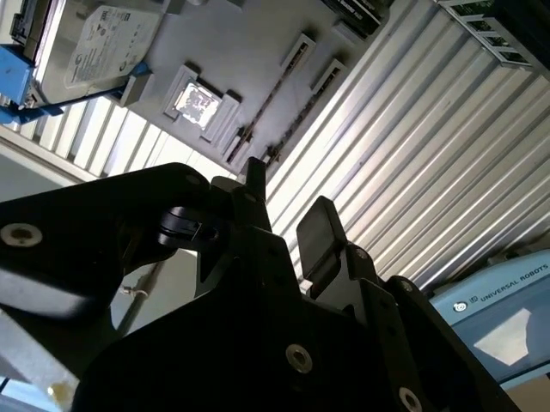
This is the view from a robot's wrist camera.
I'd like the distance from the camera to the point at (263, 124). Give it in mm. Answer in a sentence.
The distance between the lens and the point at (263, 124) is 350 millimetres.
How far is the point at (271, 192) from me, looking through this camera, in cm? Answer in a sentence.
The point at (271, 192) sits 39.6 centimetres from the camera.
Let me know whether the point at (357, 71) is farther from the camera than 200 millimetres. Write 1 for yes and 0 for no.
1
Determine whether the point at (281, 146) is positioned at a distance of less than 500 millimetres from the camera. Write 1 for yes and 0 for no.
1
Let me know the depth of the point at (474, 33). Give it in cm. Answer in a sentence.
From the viewpoint of this photo, the point at (474, 33) is 30.1 centimetres away.
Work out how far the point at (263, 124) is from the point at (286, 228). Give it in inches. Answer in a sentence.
The point at (263, 124) and the point at (286, 228) are 5.3 inches apart.
